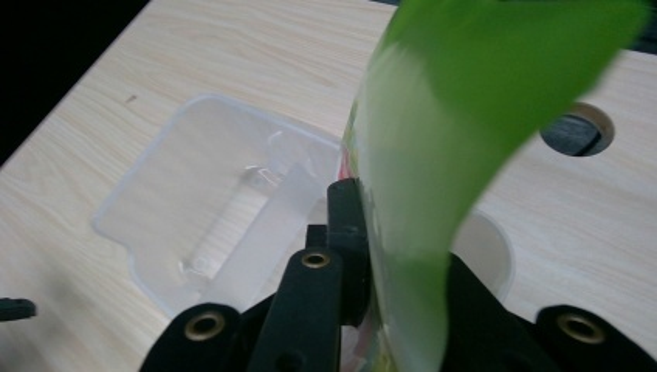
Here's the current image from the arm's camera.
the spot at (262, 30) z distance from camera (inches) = 15.7
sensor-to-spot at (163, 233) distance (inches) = 10.7
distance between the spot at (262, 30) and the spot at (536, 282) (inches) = 14.8
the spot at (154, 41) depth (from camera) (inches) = 17.6
